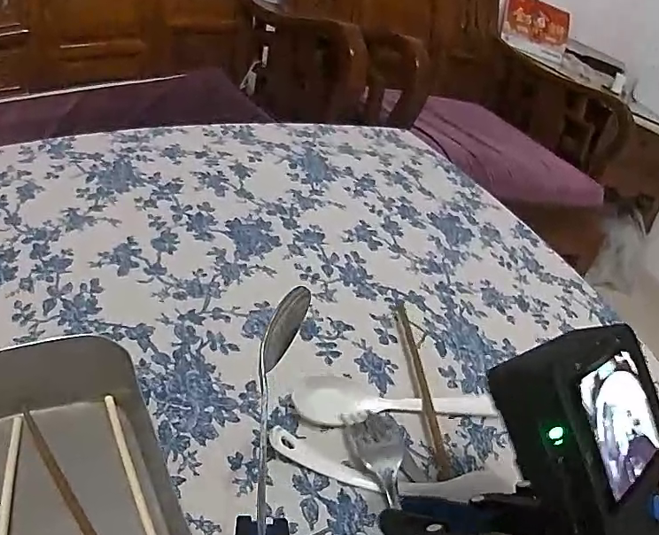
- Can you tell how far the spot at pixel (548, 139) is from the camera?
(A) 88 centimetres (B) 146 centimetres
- B
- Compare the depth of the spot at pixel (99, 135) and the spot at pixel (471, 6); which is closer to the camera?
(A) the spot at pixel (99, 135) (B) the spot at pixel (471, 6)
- A
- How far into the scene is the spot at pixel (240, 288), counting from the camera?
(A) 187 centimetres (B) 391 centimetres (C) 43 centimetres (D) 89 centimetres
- C
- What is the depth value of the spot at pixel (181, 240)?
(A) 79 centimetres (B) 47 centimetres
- B
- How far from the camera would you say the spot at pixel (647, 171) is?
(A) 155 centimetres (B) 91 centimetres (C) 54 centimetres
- A
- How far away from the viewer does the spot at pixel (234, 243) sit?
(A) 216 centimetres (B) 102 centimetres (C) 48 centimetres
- C
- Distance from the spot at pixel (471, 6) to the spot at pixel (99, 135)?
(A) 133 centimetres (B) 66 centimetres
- A
